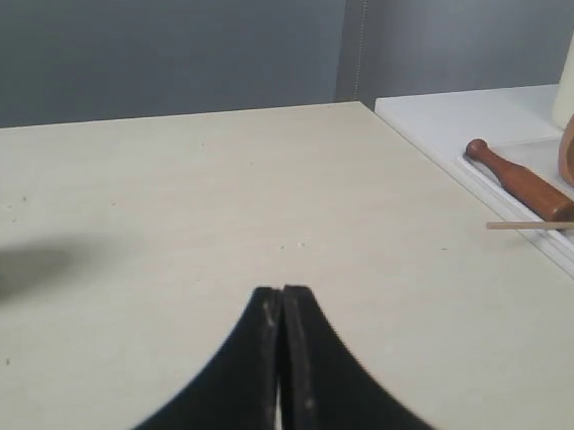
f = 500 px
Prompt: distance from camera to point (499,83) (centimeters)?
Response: Approximately 119.0 centimeters.

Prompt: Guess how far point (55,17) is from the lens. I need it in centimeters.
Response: Estimated at 77.3 centimeters.

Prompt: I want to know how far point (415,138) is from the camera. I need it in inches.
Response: I'd estimate 24.2 inches.

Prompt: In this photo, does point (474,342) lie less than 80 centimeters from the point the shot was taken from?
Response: yes

